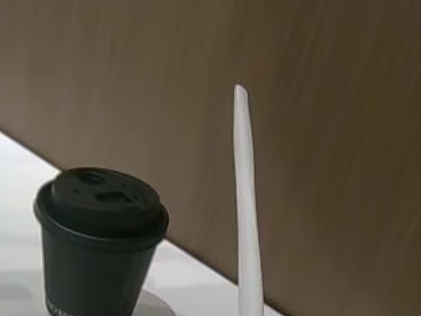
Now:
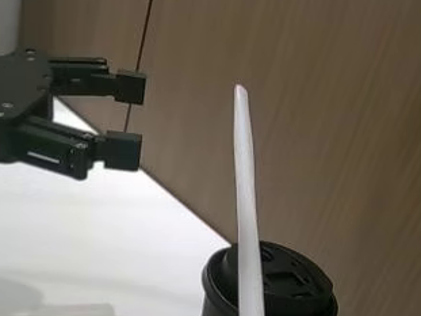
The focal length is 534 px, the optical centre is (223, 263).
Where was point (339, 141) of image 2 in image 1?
[170, 70]
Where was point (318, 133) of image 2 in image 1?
[151, 64]
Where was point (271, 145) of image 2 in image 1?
[110, 83]
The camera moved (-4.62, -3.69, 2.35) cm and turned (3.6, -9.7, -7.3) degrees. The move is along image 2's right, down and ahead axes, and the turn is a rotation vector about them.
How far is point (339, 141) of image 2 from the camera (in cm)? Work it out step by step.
Same point in image 1: (170, 70)
Lens distortion: small
With the camera's turn undone = (170, 70) rotated by (-3.6, 9.7, 7.3) degrees = (283, 108)
Parallax in x = 283 - 339 = -56 px
Pixels from centre = 283 - 223 = 60 px
Depth = (focal length * move right - pixels from centre * move ahead) / parallax = (534 * (-4.62) - 60 * 2.35) / (-56) = (-2467.08 - 141) / (-56) = -2608.08 / (-56) = 46.6 cm
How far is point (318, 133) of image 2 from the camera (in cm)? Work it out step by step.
Same point in image 1: (151, 64)
Lens distortion: small
With the camera's turn undone = (151, 64) rotated by (-3.6, 9.7, 7.3) degrees = (265, 101)
Parallax in x = 265 - 318 = -53 px
Pixels from centre = 265 - 223 = 42 px
Depth = (focal length * move right - pixels from centre * move ahead) / parallax = (534 * (-4.62) - 42 * 2.35) / (-53) = (-2467.08 - 98.7) / (-53) = -2565.78 / (-53) = 48.4 cm
